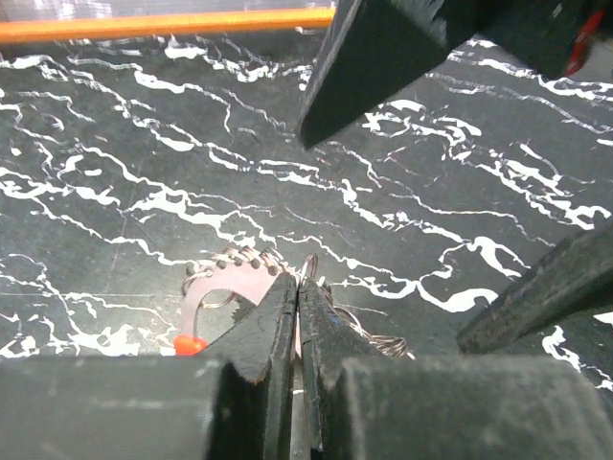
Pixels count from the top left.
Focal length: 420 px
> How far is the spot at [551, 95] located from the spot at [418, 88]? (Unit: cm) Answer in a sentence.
Measured point to point, the spot at [551, 95] and the spot at [418, 88] are 12.2 cm apart.
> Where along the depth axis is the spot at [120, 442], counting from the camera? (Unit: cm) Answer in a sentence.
From the look of it, the spot at [120, 442] is 2.9 cm from the camera.
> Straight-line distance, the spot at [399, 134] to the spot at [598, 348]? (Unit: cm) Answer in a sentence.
The spot at [598, 348] lies at a distance from the spot at [399, 134] of about 20.0 cm.
